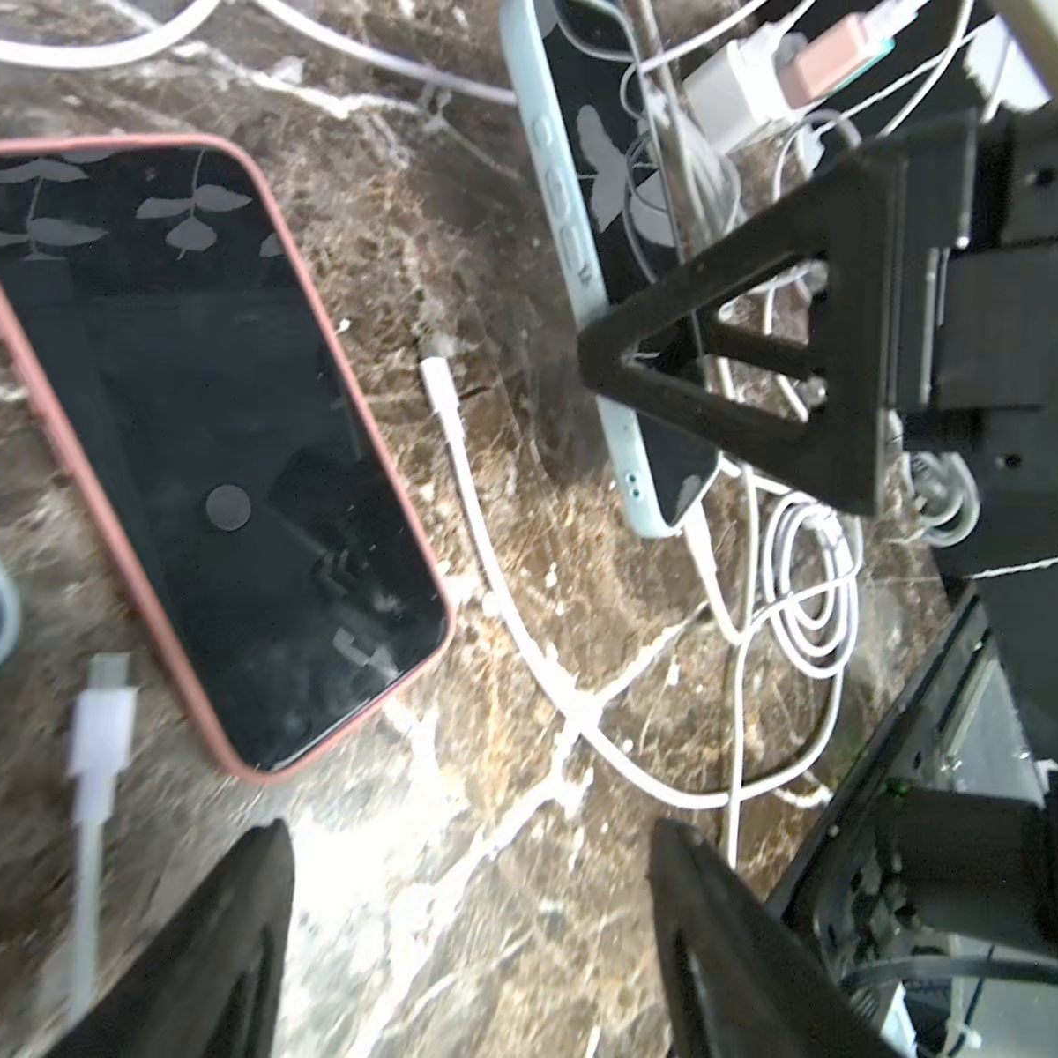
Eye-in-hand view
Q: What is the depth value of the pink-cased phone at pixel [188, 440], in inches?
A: I'd estimate 6 inches.
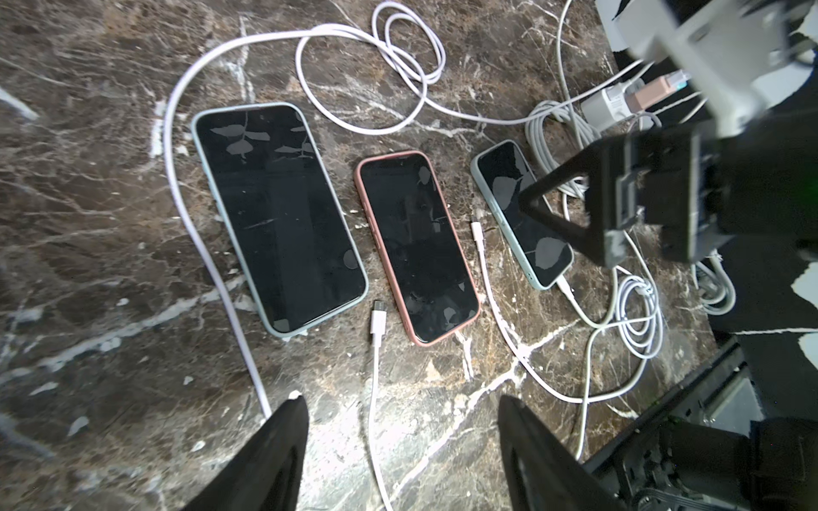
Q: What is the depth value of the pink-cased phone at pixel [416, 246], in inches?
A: I'd estimate 10 inches.
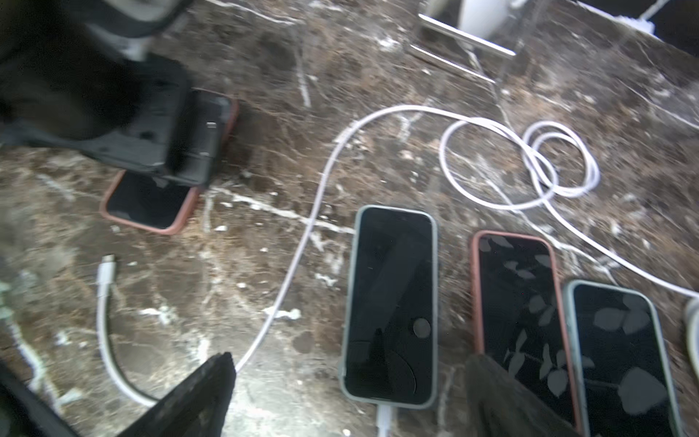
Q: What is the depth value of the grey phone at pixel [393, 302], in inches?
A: I'd estimate 8 inches.
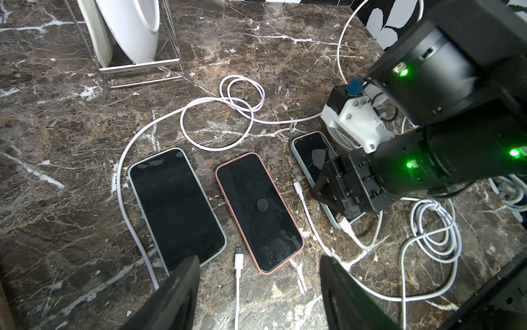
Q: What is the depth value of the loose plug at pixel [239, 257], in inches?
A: I'd estimate 9 inches.
